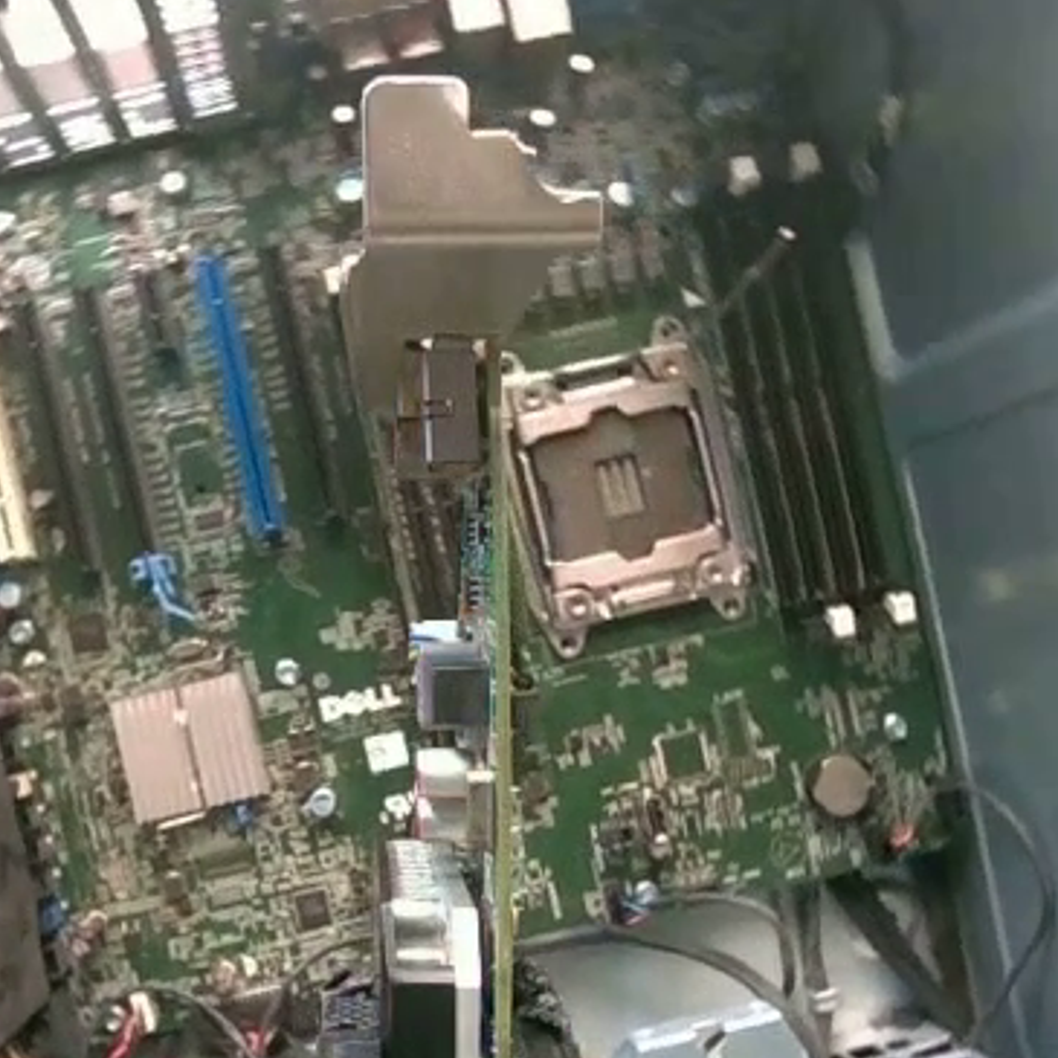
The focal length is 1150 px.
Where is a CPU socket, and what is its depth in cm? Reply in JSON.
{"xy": [613, 436], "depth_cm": 37.5}
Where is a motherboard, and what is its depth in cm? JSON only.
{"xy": [207, 572], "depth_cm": 37.7}
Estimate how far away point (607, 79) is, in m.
0.374
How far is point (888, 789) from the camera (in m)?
0.384
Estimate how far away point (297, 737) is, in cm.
37.8
